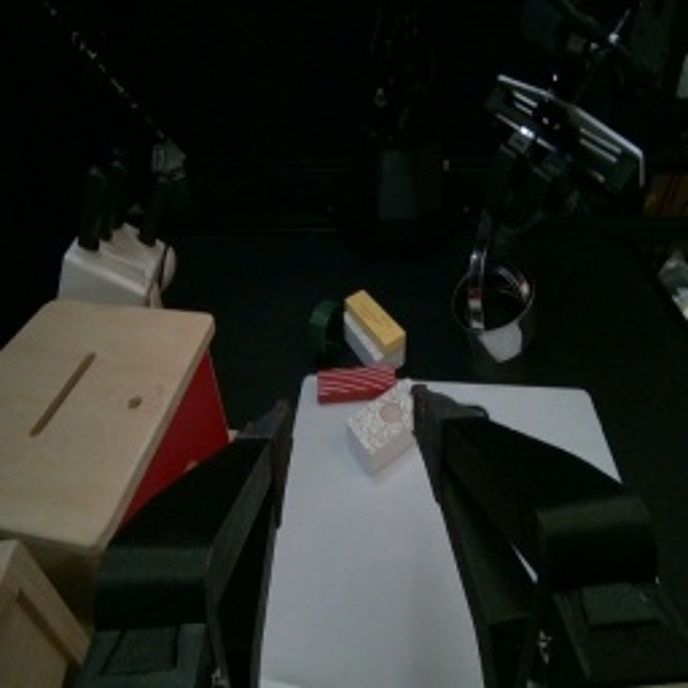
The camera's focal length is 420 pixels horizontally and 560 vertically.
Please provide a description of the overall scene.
Two dark gripper fingers extend over a white board on a dark surface, with several small, colourful blocks near the board's far edge. To the left are a box with a light wooden top and what appears to be a knife block with dark handles, while a metallic cup holding a utensil stands to the right. The background is very dark.
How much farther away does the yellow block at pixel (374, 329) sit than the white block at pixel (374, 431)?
38 mm.
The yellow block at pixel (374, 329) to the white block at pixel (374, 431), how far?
60 mm.
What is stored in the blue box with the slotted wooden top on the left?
The visible side of the box with the slotted wooden top is red rather than blue, and its contents cannot be seen.
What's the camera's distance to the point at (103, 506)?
147 mm.
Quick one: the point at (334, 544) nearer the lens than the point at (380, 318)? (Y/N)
Y.
